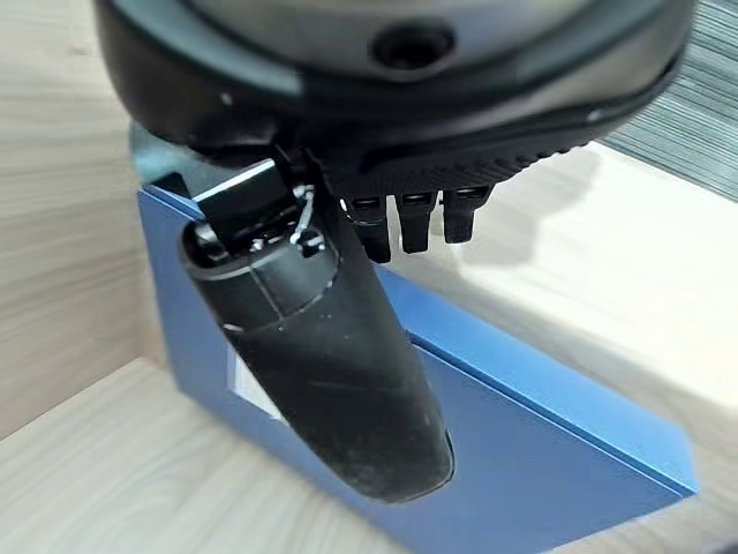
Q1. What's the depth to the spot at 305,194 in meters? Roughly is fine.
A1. 0.06

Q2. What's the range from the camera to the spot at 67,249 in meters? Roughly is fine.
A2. 0.26

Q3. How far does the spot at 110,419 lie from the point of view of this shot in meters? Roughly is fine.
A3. 0.35

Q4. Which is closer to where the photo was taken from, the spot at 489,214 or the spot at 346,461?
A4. spot at 346,461

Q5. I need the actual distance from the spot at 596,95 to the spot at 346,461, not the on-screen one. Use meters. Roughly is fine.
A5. 0.09

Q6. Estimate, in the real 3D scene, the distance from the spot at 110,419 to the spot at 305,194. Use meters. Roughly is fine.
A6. 0.41

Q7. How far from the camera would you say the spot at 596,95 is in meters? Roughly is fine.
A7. 0.05

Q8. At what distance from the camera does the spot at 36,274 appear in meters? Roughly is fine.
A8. 0.25

